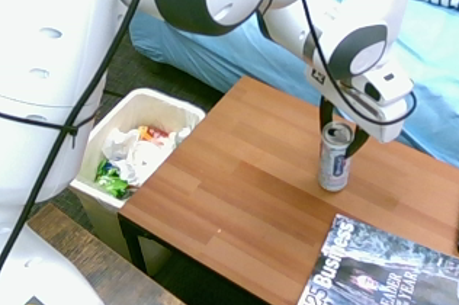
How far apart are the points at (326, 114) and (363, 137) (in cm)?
8.9
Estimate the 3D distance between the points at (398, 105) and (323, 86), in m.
0.150
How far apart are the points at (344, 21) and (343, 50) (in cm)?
4.0
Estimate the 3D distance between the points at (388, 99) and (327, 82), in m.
0.142
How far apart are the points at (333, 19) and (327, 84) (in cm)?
22.0
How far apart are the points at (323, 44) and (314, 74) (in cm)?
22.9
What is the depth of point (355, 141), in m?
0.982
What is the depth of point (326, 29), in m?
0.775
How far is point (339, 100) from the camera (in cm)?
96.9
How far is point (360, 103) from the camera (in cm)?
92.5
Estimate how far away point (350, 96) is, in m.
0.940
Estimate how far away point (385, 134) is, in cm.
89.8
